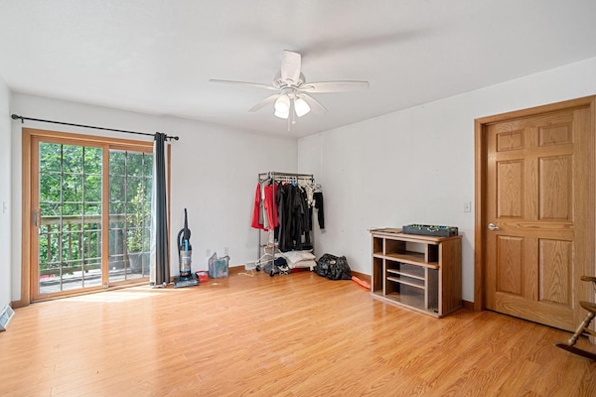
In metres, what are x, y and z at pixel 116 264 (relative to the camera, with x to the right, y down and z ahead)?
(-2.48, 0.91, 3.87)

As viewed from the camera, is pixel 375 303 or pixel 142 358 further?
pixel 375 303

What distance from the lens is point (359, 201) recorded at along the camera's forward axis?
14.6ft

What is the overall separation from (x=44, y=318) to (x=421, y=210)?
4361 mm

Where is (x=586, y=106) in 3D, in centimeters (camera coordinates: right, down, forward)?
(253, -80, 251)

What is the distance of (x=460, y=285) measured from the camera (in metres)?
3.19

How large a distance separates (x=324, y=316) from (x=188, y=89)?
2840 mm

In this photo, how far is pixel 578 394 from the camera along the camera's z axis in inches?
69.6

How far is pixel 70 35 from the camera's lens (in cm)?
206

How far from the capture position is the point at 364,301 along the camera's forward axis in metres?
3.41

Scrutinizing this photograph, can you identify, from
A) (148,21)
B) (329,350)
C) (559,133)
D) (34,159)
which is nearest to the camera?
(148,21)

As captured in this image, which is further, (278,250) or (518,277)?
(278,250)

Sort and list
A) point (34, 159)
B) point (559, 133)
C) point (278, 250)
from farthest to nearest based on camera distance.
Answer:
point (278, 250) > point (34, 159) > point (559, 133)

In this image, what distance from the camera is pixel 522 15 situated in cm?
187

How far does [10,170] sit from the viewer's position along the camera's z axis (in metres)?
3.08

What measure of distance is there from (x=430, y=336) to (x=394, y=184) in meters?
2.04

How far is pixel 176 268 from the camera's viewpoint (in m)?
4.20

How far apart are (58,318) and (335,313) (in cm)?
284

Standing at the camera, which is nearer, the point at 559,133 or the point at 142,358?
the point at 142,358

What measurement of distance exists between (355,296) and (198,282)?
2199 millimetres

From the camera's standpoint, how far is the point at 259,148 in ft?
16.8

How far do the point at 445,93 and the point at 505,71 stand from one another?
2.03 ft

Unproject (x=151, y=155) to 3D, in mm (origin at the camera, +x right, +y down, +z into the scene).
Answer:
(-2141, -628, 4139)
